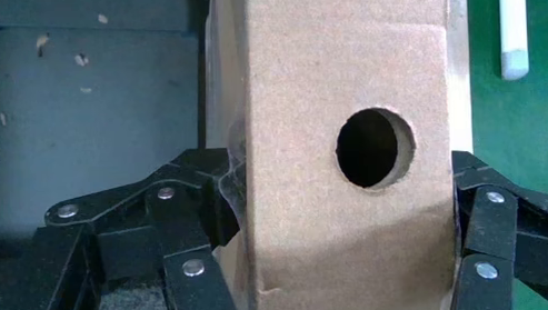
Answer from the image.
Depth-wise, the point at (5, 42) exceeds the point at (71, 256) by 11 in.
In camera coordinates, the point at (33, 116) has a depth of 15 in.
Depth-wise, of the point at (85, 87) and the point at (285, 305), the nearer is the point at (285, 305).
A string stretched from the point at (33, 116) to the point at (285, 305) would measure 13 in.
